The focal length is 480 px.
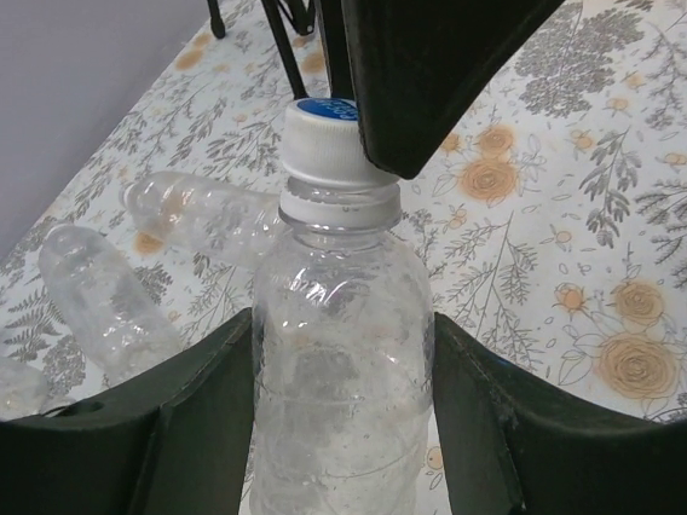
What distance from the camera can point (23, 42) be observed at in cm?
51.1

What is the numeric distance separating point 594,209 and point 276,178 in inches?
10.69

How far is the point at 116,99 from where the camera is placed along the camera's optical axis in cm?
61.2

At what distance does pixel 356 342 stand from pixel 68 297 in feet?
1.084

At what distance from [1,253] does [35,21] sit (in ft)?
0.840

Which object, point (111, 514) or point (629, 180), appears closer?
point (111, 514)

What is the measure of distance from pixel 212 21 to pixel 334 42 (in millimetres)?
579

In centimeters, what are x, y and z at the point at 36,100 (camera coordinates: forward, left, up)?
(53.3, 34.3, 17.5)

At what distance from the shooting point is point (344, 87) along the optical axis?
4.76 inches

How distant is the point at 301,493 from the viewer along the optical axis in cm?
13.1

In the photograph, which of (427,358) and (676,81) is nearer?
(427,358)

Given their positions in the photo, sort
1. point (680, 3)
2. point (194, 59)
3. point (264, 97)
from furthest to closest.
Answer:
1. point (194, 59)
2. point (264, 97)
3. point (680, 3)

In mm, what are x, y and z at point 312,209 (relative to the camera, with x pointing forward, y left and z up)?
(114, 7, 11)

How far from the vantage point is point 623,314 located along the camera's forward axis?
287 mm

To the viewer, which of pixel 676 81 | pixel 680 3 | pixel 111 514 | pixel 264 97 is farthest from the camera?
pixel 264 97

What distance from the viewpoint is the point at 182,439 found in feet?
0.261

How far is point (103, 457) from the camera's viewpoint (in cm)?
5.5

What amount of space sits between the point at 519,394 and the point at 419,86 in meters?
0.062

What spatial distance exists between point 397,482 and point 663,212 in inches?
11.27

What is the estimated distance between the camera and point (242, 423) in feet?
0.395

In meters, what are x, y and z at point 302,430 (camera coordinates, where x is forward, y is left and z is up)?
(0.124, 0.011, -0.045)

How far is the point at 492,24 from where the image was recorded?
0.090 metres

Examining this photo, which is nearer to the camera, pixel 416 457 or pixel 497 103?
pixel 416 457
